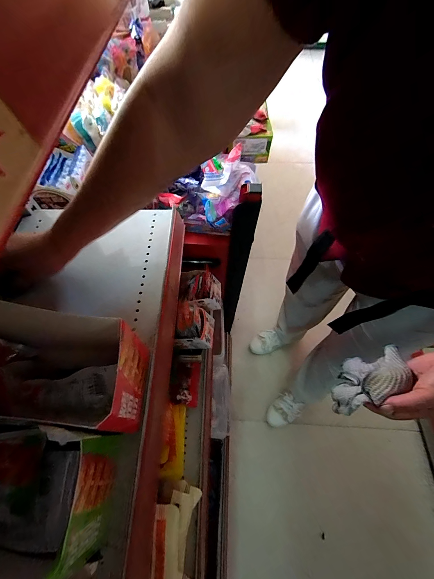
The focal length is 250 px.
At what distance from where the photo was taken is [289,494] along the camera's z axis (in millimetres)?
1122

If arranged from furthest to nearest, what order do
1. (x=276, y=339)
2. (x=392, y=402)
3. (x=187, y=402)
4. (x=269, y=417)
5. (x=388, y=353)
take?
(x=276, y=339)
(x=269, y=417)
(x=187, y=402)
(x=388, y=353)
(x=392, y=402)

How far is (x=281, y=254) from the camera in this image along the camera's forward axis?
1318 millimetres

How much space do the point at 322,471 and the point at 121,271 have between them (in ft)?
4.559

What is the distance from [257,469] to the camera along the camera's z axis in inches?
50.65

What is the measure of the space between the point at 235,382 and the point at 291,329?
12.82 inches

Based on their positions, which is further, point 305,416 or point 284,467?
point 284,467

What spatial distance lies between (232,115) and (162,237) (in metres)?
0.230

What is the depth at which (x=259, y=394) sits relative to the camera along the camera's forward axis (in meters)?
1.034

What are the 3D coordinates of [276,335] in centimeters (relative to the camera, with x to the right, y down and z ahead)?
(25.6, 20.5, 109.2)

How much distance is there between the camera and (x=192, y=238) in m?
0.596

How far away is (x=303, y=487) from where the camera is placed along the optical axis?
3.741 feet

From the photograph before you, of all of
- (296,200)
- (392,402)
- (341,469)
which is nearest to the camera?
(392,402)

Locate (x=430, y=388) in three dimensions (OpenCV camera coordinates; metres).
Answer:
(0.275, 0.129, 0.331)

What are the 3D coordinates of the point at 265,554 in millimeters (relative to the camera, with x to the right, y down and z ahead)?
(180, 988, 891)

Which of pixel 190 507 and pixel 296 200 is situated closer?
pixel 190 507

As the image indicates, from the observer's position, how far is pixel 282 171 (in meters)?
1.802

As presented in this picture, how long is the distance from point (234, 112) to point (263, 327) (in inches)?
42.56

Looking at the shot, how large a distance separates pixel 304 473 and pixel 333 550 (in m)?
0.350

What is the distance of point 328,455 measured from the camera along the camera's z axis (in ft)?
4.140

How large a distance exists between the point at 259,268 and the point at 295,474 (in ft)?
3.416

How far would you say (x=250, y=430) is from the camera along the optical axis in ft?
4.879

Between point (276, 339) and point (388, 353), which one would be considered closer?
point (388, 353)
